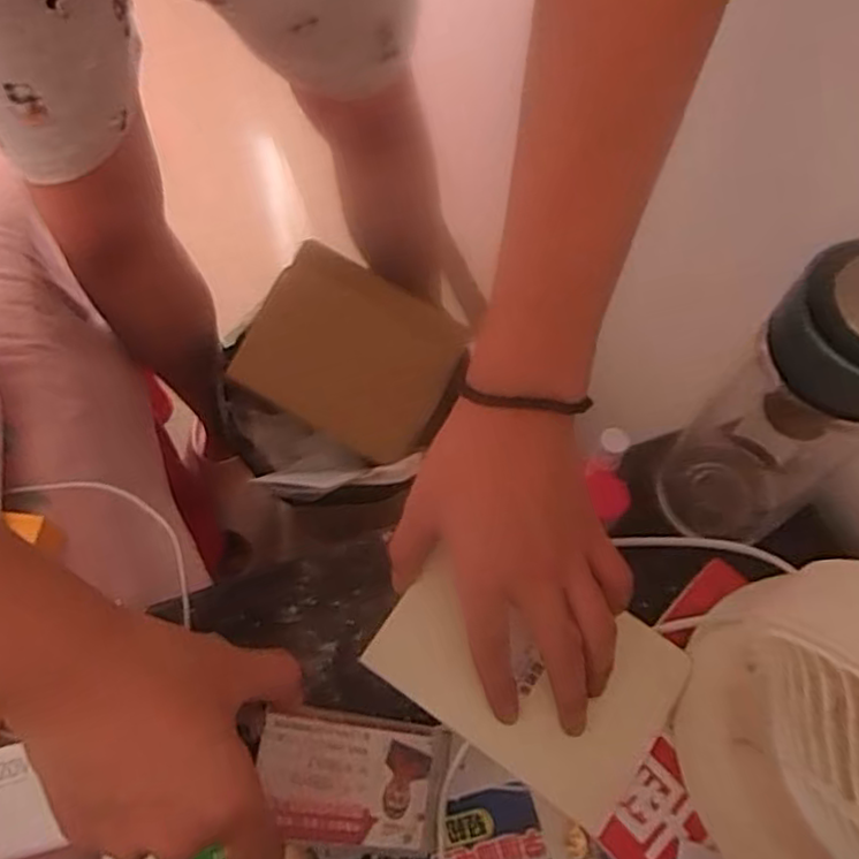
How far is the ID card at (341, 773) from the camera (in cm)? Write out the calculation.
Edges: (257, 769), (446, 769)
Physical span ≈ 8.9 cm
Apparent span = 446 - 257 = 189 px
Focal length ≈ 770 px
Distance = focal length · physical span / apparent span = 770 · 8.9 / 189 = 36.3 cm
